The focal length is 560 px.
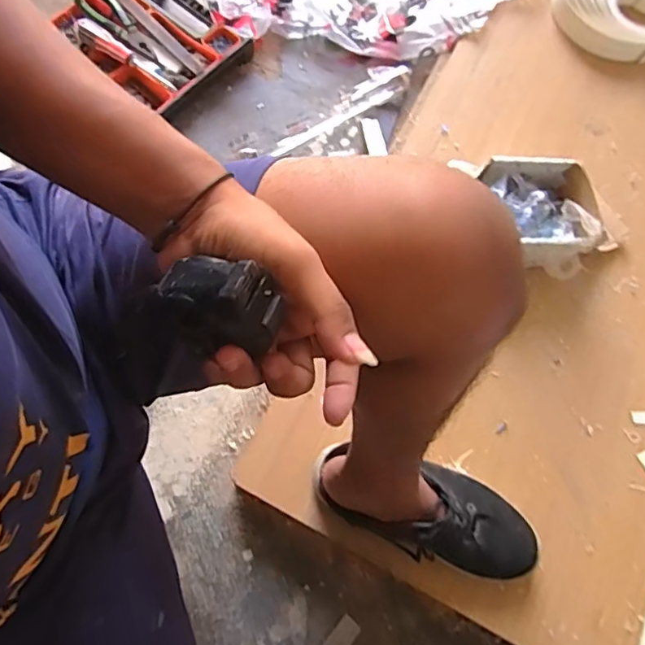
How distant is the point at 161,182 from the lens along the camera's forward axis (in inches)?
10.93

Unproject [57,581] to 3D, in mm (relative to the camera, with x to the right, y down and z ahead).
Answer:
(-218, 209, 464)

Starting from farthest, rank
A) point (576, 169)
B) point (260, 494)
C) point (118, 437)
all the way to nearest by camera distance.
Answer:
point (576, 169), point (260, 494), point (118, 437)

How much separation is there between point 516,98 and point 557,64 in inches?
4.23

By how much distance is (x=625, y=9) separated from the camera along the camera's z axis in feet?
3.15

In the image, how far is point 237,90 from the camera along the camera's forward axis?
93.7 cm

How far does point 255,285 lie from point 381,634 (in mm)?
640

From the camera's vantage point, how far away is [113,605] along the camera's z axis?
0.48 m

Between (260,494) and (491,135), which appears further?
(491,135)

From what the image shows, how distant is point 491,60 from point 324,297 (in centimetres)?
84.3

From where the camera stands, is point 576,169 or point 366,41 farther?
point 366,41

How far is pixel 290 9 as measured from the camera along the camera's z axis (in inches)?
37.47

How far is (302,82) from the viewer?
0.95m

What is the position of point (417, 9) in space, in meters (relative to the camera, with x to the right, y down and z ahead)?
(0.175, -0.581, 0.993)

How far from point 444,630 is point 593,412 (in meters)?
0.34

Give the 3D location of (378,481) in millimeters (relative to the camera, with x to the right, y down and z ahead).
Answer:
(56, 163, 613)

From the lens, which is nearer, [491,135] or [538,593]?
[538,593]

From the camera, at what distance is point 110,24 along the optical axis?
0.85 meters

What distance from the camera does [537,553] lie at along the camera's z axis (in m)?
0.71

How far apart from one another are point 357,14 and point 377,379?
82.9 centimetres

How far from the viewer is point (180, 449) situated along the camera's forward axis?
0.77 meters

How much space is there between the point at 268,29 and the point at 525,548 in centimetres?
87.8

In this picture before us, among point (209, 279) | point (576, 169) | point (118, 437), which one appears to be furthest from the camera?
point (576, 169)
